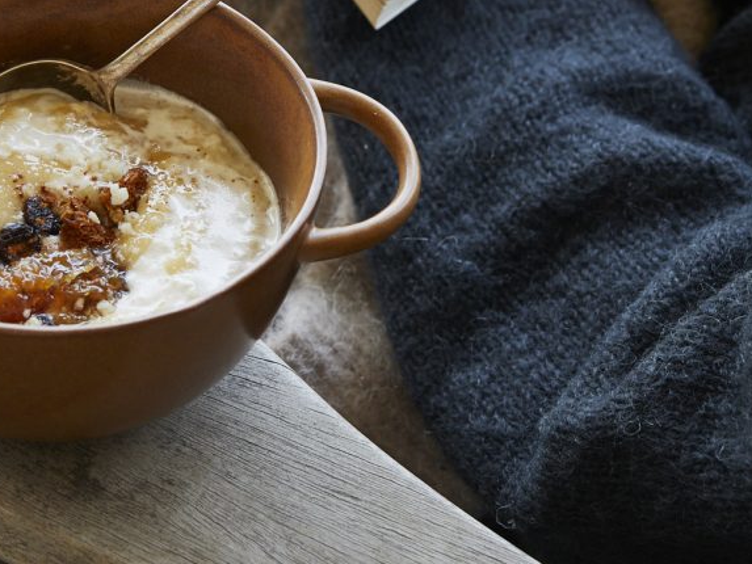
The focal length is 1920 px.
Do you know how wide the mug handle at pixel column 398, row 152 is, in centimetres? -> 2.8 cm
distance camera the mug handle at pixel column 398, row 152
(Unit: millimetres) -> 468 mm
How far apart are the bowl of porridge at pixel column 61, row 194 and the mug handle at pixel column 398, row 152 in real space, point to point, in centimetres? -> 8.3 cm
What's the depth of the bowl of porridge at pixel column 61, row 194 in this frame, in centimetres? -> 46.8 cm
